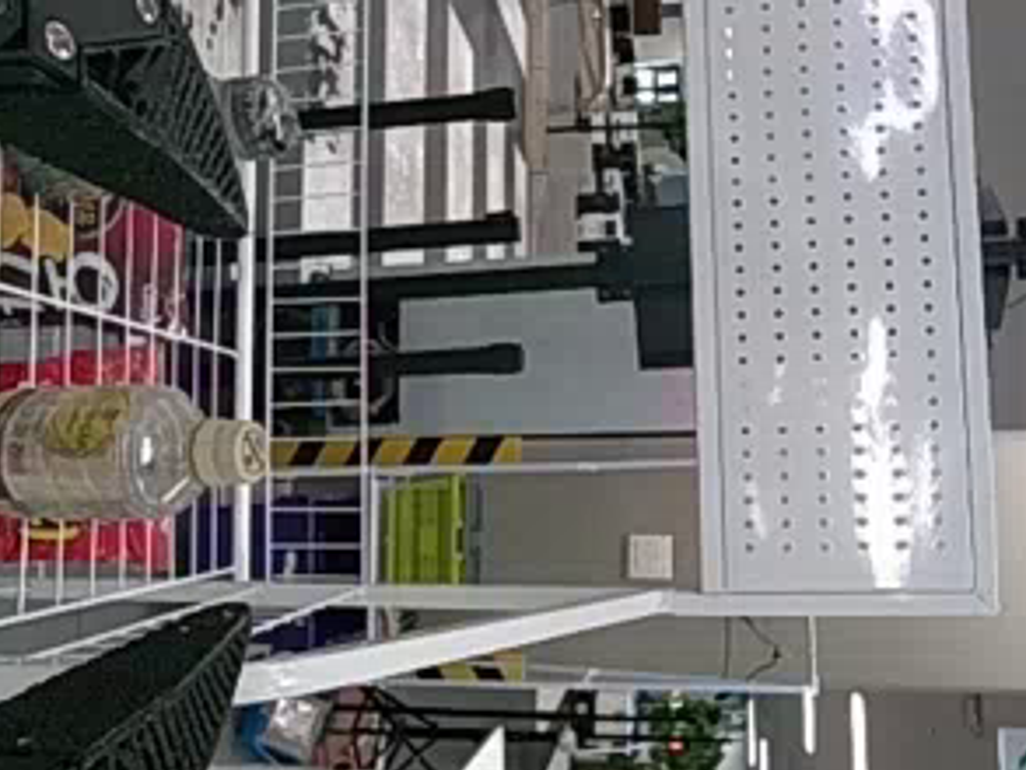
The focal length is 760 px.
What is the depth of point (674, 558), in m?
2.134
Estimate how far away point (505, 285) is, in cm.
150.6
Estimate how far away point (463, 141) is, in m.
4.665
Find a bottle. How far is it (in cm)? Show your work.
Pixel: (110, 453)
Endpoints: (117, 386), (117, 519)
Size in pixels = 519 - 386 = 133 px
Actual size ≈ 6.0 cm
Distance = focal length × actual size / size in pixels = 760 × 6.0 / 133 = 34.3 cm
